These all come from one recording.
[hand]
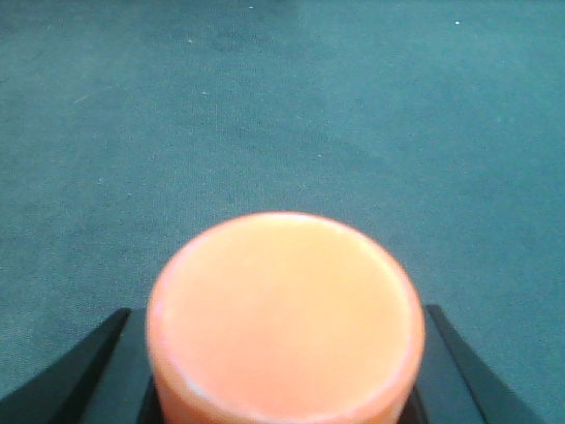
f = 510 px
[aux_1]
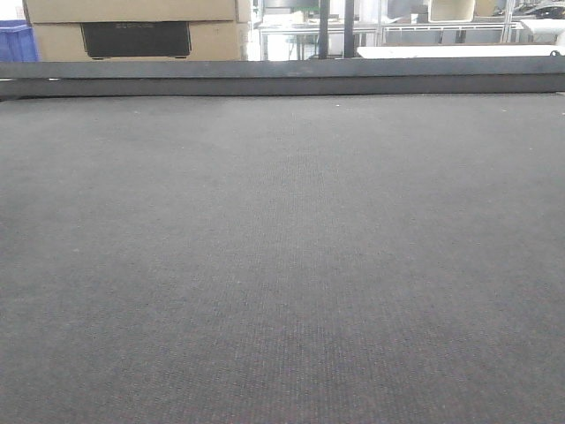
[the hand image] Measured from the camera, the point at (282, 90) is 24.9 in away.
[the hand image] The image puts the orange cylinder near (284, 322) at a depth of 3.3 in.
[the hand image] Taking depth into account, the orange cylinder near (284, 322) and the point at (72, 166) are 19.8 in apart.
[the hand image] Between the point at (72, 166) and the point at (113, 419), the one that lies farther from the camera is the point at (72, 166).
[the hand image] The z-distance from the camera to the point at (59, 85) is 24.4 in.
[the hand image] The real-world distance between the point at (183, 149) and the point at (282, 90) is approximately 6.2 in.
